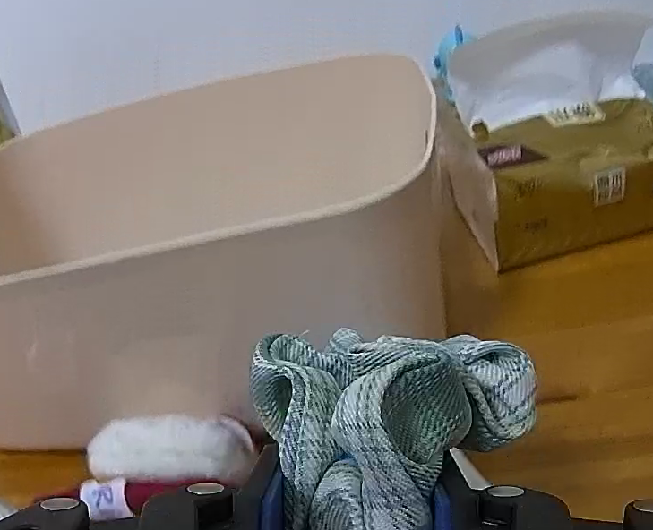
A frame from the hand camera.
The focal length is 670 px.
The z-distance from the camera to pixel <207, 20> is 654 mm.
In this image, the depth of pixel <64, 137> is roughly 422 mm.
Looking through the camera, pixel <625, 467> is about 243 mm away.
